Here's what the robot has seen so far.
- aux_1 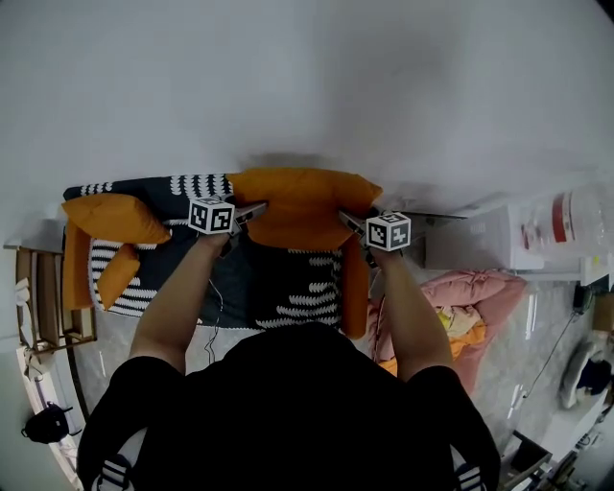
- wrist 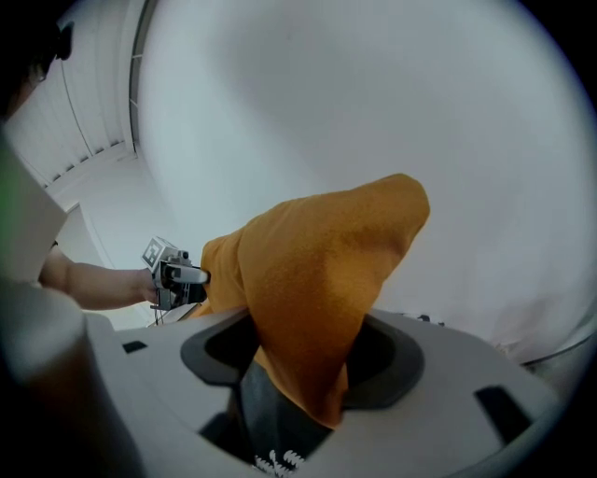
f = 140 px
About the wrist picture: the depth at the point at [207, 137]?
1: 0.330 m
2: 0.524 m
1
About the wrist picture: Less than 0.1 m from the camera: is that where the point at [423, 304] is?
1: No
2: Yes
1
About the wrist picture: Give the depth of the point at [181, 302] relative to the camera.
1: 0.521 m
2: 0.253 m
2
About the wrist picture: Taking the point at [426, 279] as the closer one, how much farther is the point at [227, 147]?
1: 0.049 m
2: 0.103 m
2
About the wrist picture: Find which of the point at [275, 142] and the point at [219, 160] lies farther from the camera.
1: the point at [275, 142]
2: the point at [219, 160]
2
